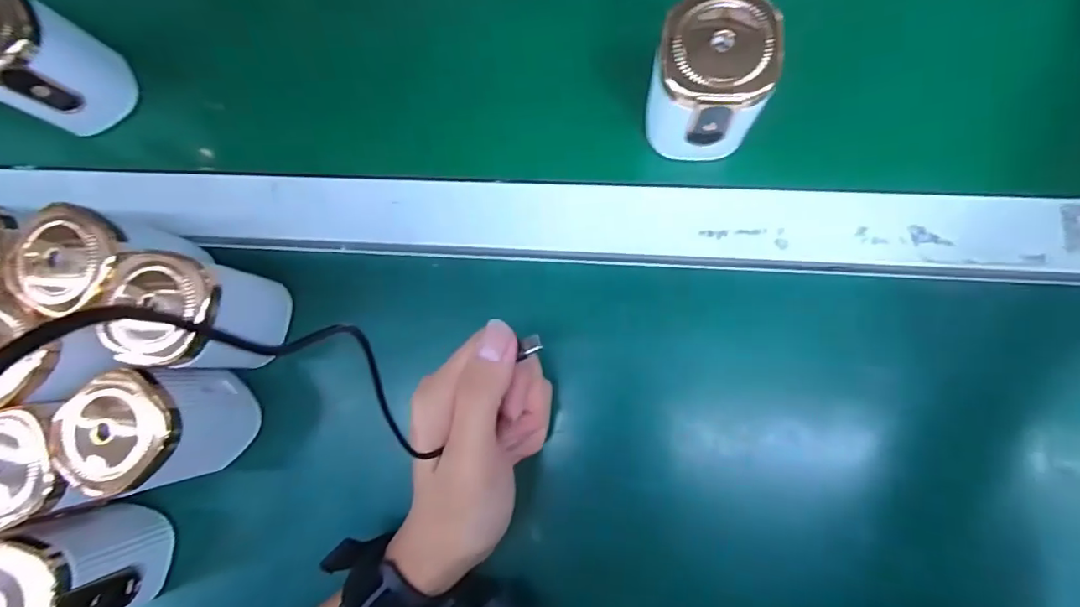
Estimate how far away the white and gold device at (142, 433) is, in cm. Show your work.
Endpoints: (50, 458), (259, 403)
Real span ≈ 11.5 cm
Apparent span = √((259 − 50)² + (458 − 403)²) = 216 px
Focal length ≈ 540 px
Distance = focal length × real span / apparent span = 540 × 11.5 / 216 = 28.8 cm
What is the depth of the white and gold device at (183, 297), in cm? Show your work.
Endpoints: (99, 301), (291, 319)
Real span ≈ 10.4 cm
Apparent span = √((291 − 99)² + (319 − 301)²) = 193 px
Distance = focal length × real span / apparent span = 540 × 10.4 / 193 = 29.1 cm
